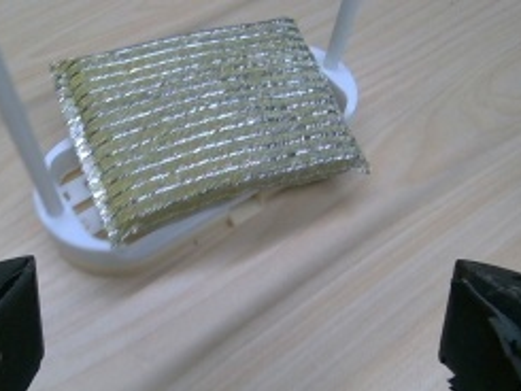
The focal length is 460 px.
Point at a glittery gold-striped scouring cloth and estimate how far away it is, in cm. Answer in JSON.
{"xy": [200, 111], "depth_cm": 20.0}
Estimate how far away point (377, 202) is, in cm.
22.8
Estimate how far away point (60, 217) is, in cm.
19.0
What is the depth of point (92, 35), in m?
0.276
